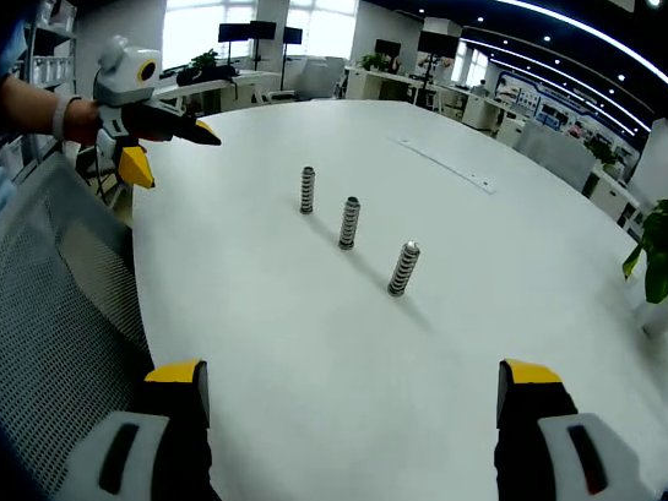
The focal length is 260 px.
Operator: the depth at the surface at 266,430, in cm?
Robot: 14.2 cm
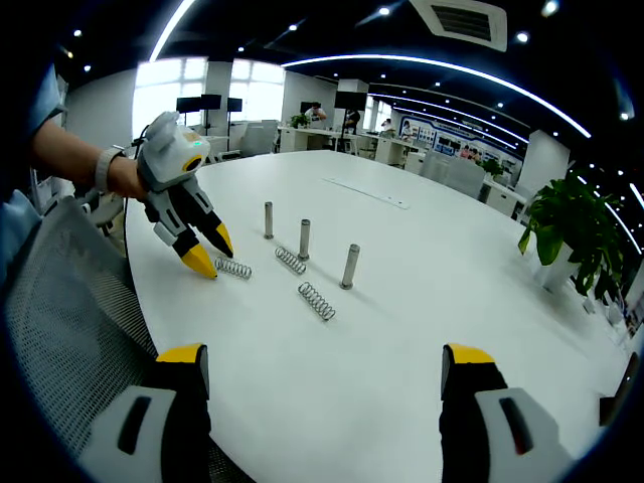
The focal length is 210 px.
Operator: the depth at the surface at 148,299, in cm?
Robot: 19.2 cm
